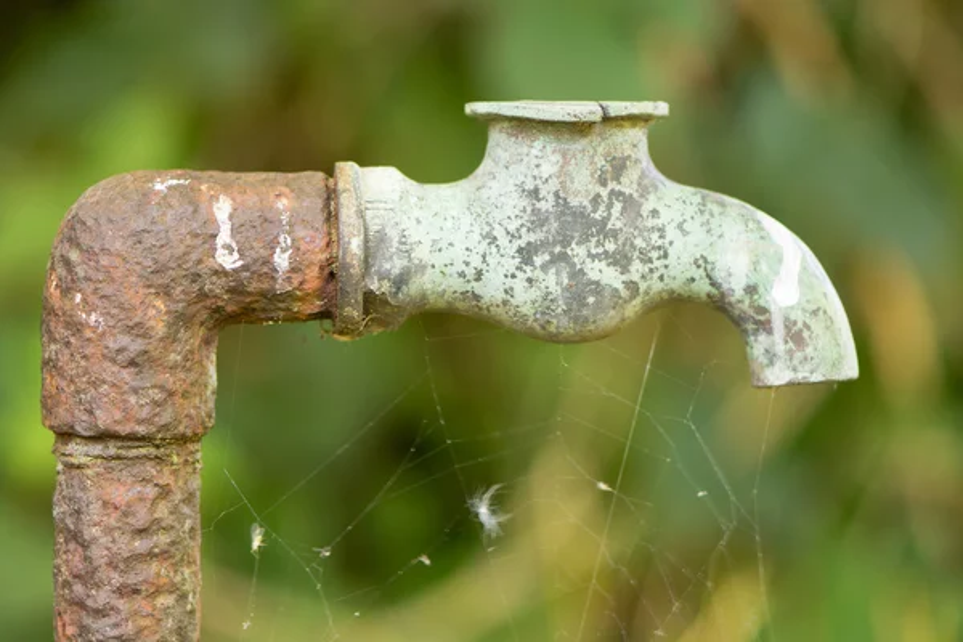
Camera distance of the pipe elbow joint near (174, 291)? Its depth is about 34.7cm.
